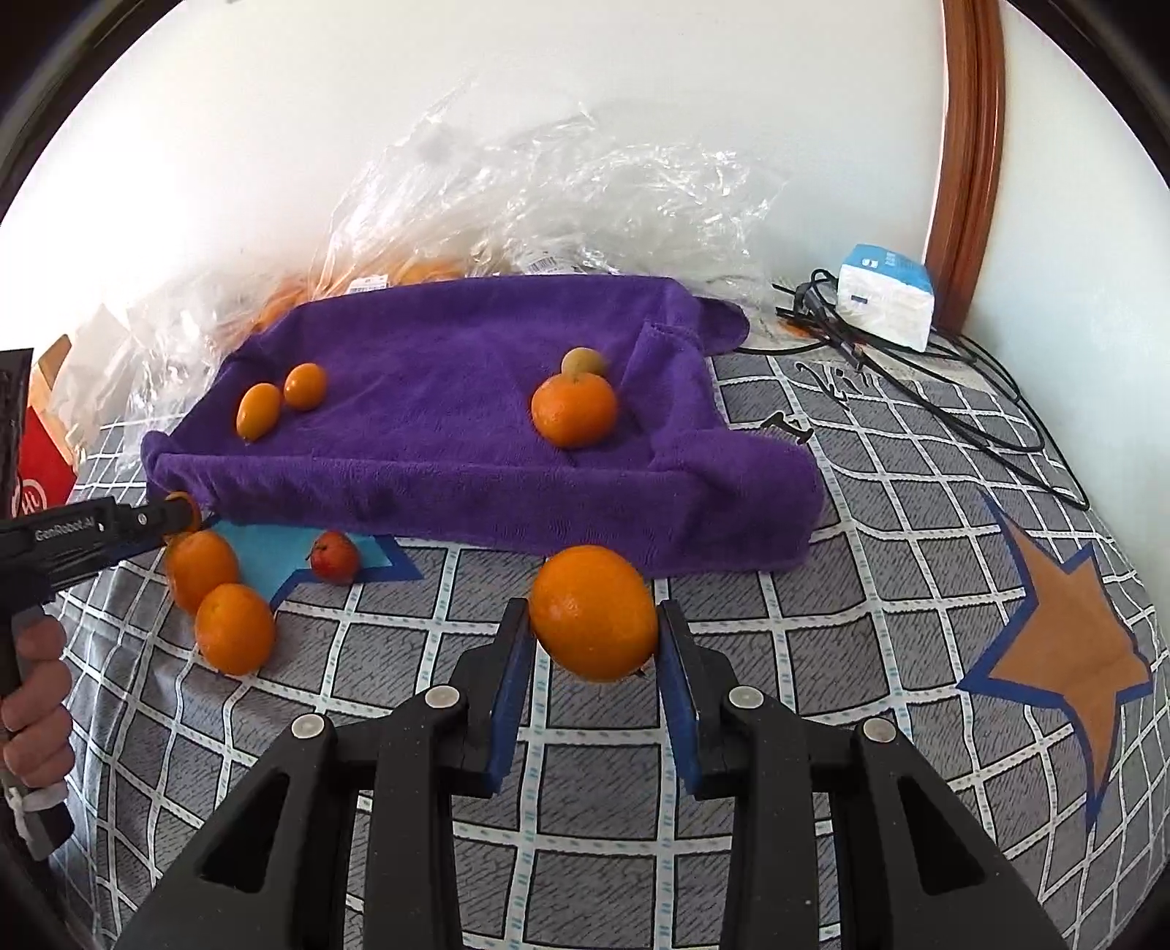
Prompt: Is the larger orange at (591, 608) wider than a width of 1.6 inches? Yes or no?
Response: No.

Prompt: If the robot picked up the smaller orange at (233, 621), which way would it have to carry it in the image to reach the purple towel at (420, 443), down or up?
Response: up

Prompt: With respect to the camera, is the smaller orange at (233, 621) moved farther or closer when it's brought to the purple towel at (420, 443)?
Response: farther

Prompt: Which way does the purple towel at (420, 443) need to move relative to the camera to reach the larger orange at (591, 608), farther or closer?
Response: closer

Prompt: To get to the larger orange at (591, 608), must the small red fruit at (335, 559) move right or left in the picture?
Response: right

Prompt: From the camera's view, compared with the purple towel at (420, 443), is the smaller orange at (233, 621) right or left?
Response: left

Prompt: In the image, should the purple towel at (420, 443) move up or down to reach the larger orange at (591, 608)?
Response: down

